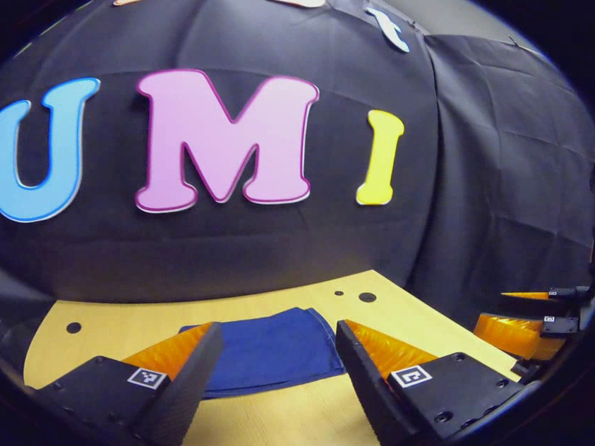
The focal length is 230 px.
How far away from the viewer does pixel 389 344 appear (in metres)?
0.106

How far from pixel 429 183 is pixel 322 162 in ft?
1.664

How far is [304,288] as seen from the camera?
25.04 inches

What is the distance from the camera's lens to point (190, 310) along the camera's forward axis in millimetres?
506

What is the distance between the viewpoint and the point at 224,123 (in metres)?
0.360

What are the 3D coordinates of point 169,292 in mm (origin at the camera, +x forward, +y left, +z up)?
(470, 313, -197)

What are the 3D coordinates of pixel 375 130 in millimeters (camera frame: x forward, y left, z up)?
(534, -212, 277)

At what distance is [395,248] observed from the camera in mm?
754

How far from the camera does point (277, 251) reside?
0.536 meters

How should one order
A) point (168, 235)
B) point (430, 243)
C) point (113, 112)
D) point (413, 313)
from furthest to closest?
1. point (430, 243)
2. point (413, 313)
3. point (168, 235)
4. point (113, 112)

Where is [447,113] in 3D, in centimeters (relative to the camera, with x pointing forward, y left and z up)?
(68.1, -63.7, 51.2)

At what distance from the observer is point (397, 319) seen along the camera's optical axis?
1.741 ft

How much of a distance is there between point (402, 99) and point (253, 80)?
0.482 meters

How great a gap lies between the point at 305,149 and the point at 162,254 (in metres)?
0.396

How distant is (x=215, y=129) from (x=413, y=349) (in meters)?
0.434

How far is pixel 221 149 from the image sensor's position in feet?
1.235

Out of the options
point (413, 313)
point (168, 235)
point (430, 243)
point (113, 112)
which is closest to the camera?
point (113, 112)

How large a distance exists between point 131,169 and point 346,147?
1.534ft

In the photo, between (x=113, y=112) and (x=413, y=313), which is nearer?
(x=113, y=112)

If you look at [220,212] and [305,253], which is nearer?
[220,212]

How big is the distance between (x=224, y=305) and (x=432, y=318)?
0.595 metres

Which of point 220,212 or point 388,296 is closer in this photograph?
point 220,212

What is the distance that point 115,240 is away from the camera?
34.4 centimetres
